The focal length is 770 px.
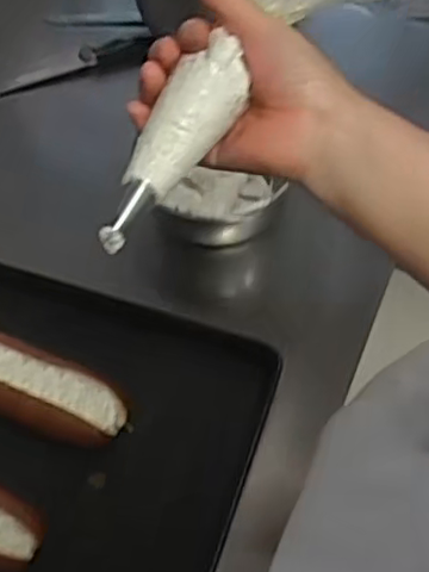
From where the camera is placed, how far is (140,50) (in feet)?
3.620

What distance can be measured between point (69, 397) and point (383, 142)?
413mm

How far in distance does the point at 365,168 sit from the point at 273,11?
0.356ft

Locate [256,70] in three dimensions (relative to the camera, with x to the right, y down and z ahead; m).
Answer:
(0.023, -0.119, 0.424)

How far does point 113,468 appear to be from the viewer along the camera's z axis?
0.726 m

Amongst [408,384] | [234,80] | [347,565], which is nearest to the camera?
[347,565]

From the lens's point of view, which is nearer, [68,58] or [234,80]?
[234,80]

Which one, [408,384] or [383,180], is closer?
[408,384]

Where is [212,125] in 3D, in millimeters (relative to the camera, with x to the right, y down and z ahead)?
(-1, -88, 422)

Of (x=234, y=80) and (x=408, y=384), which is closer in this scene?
(x=408, y=384)

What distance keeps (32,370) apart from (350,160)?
1.389 ft

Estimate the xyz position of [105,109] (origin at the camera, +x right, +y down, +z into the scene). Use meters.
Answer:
(-0.166, -0.269, 1.163)

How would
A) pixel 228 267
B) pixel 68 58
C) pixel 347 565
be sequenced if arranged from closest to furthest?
pixel 347 565, pixel 228 267, pixel 68 58

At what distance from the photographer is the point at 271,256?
2.818 feet

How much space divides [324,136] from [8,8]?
0.821m

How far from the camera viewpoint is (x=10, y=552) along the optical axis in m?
0.640

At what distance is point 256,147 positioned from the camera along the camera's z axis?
429 millimetres

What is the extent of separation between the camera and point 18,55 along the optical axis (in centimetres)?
113.8

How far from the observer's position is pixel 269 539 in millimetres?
759

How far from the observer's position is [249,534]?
760 millimetres

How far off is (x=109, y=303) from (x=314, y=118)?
44.6cm

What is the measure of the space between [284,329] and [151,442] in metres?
0.173

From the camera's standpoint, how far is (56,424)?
719mm
